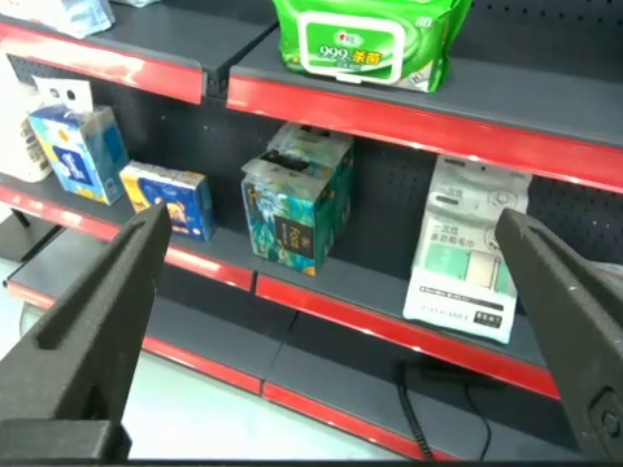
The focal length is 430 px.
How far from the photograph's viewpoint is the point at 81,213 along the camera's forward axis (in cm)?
105.7

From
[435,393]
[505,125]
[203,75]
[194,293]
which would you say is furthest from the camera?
[194,293]

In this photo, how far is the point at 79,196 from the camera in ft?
3.595

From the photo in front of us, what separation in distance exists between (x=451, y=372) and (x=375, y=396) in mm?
206

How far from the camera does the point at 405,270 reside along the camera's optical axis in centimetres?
84.3

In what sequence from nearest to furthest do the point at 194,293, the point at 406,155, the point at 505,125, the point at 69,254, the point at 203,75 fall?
the point at 505,125 < the point at 203,75 < the point at 406,155 < the point at 194,293 < the point at 69,254

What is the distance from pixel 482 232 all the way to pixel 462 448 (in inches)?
21.03

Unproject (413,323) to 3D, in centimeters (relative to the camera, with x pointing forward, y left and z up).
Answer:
(74.6, -17.5, -15.7)

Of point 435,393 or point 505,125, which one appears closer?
point 505,125

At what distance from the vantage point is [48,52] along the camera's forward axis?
638mm

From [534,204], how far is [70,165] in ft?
3.403

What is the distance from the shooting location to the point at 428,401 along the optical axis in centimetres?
104.7

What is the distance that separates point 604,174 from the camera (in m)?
0.426

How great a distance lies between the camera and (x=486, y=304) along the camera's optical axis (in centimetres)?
72.7

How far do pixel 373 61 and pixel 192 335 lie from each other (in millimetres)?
994

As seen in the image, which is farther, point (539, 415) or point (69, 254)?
point (69, 254)

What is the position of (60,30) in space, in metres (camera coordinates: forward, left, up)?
(0.609, 0.361, 0.291)

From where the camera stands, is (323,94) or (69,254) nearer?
(323,94)

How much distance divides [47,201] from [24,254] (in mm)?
987

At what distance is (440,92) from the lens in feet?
1.592

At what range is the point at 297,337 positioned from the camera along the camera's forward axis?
1.189m

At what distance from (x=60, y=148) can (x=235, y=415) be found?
871 millimetres

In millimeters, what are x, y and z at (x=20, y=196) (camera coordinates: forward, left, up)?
(1126, 780, 99)
